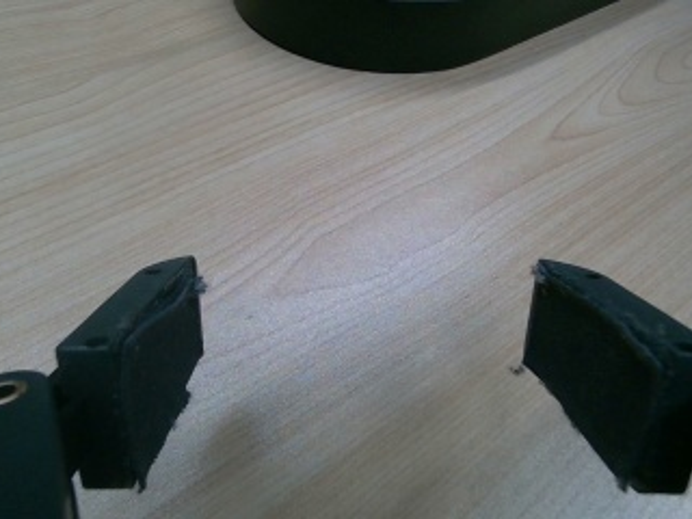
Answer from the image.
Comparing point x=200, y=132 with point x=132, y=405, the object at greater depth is point x=200, y=132.
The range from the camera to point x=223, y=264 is 5.6 inches.
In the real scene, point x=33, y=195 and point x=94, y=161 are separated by 0.9 inches, point to point.
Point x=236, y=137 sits 6.9 inches from the camera.
